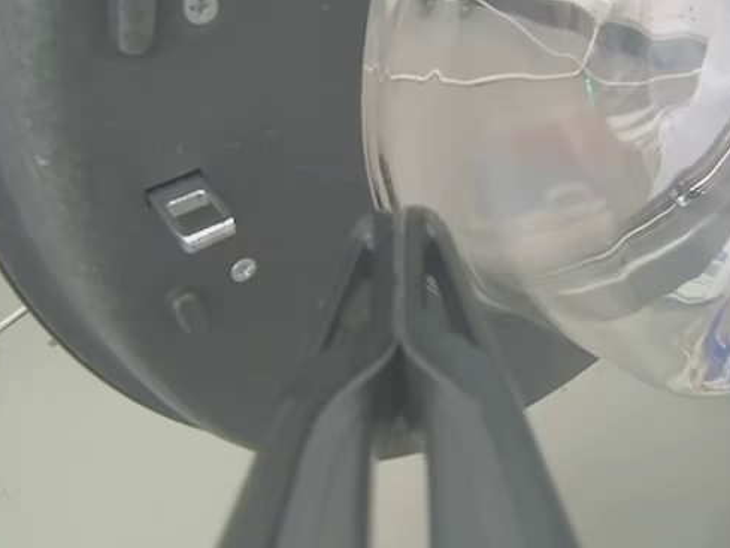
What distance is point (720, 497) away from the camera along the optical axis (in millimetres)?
621

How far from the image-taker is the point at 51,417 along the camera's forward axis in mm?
729

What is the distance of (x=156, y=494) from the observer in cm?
66.7

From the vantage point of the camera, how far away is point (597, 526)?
616mm
